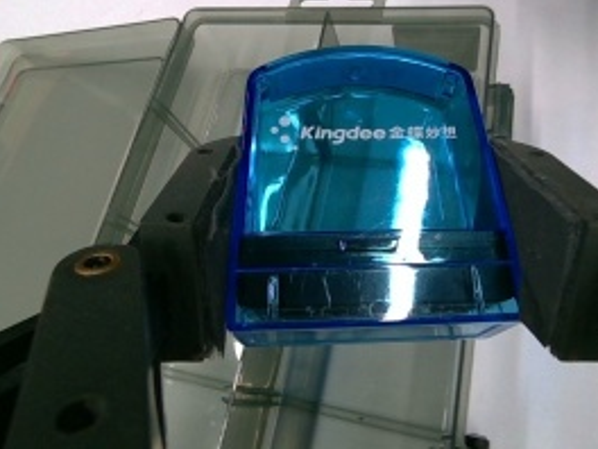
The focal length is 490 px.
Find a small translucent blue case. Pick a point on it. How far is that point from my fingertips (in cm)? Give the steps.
Where the fingertips would meet: pixel (376, 185), depth ≈ 11.2 cm
Small translucent blue case: pixel (374, 250), depth ≈ 8.6 cm
Ahead = object depth - fingertip depth = 8.6 - 11.2 = -2.6 cm
Right of the fingertips ≈ -0.3 cm
Down from the fingertips ≈ 1.1 cm
Total distance = sqrt(ahead^2 + right^2 + down^2) = sqrt((-2.6)^2 + (-0.3)^2 + 1.1^2) = 2.8 cm
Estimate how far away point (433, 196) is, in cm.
9.2
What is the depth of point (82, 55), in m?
0.28
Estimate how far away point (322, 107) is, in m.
0.10
